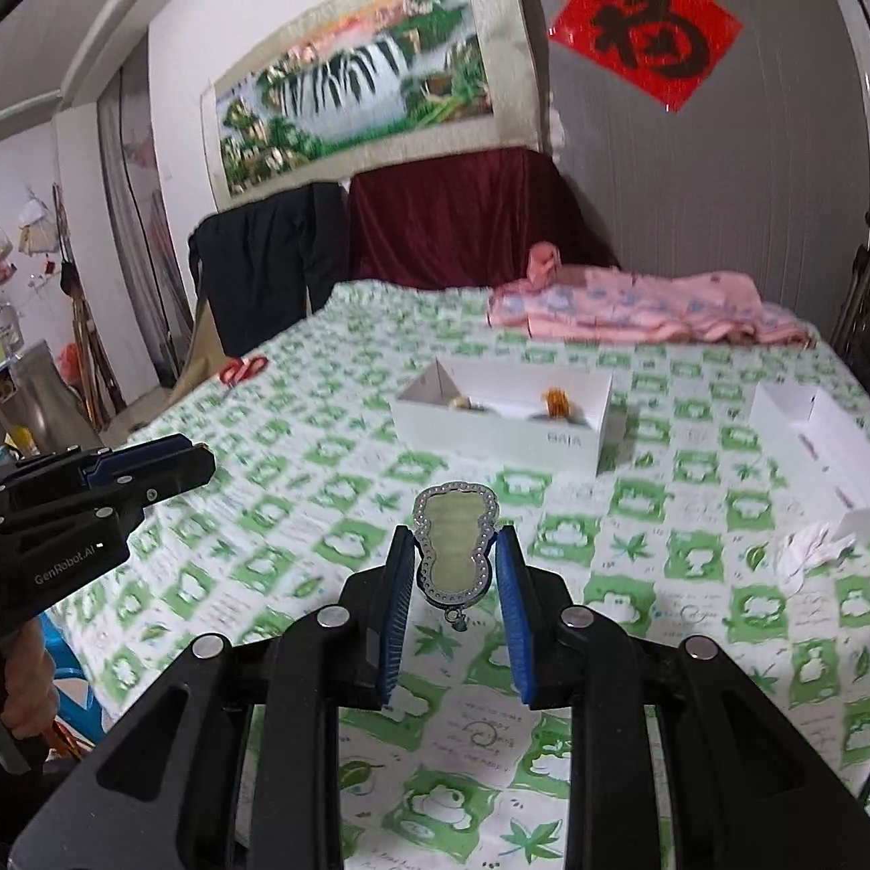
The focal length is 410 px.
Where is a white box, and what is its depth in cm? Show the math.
Location: (506, 388)
Endpoints: (398, 396), (604, 424)
Size in the image = sqrt((604 - 398)^2 + (424 - 396)^2) = 208 px
Physical size ≈ 19.8 cm
Distance from the camera = focal length * physical size / size in the image = 410 * 19.8 / 208 = 39.0 cm
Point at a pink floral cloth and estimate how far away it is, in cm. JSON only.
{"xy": [588, 303], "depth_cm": 60.7}
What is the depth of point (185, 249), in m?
1.39
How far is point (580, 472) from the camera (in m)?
0.32
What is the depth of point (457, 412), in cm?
34.1
